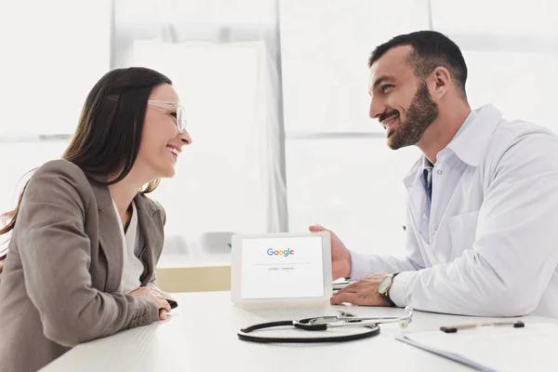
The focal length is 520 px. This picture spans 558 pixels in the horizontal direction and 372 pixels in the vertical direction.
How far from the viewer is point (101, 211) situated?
1213mm

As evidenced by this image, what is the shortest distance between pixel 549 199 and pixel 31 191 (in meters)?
1.20

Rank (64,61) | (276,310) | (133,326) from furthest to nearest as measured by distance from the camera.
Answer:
(64,61), (276,310), (133,326)

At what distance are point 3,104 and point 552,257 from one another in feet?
8.47

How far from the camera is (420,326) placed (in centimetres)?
98

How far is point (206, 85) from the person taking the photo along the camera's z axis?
8.94ft

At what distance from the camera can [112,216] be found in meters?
1.22

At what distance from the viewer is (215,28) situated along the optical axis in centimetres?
278

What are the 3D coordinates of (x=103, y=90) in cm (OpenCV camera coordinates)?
(-48, -26, 141)

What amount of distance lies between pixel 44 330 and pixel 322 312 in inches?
22.9

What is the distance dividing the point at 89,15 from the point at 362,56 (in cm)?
148

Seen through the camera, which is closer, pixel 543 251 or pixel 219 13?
pixel 543 251

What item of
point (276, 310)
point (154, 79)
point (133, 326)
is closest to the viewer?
point (133, 326)

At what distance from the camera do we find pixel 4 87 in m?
2.64

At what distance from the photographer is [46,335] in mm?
1004

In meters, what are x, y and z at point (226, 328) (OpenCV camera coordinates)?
(-0.10, 0.27, 0.98)

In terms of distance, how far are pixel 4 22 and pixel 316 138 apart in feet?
5.73

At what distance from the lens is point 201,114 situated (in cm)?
270

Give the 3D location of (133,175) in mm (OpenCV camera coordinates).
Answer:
(-415, -31, 1471)

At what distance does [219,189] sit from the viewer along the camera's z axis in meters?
2.67

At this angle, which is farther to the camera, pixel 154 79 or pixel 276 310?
pixel 154 79

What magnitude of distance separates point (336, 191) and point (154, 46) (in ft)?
4.03

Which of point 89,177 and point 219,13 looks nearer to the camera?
point 89,177
